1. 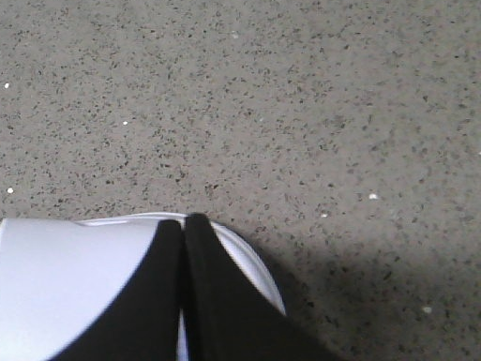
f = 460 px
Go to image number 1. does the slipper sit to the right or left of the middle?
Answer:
Left.
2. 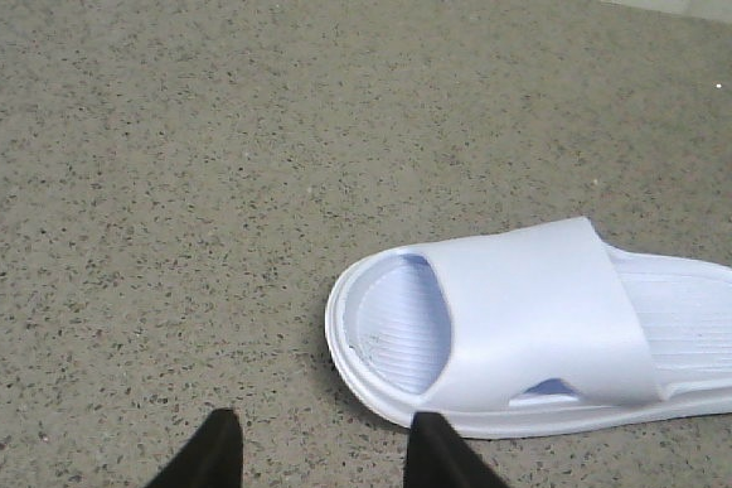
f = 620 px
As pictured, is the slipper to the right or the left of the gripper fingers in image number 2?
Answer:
Right.
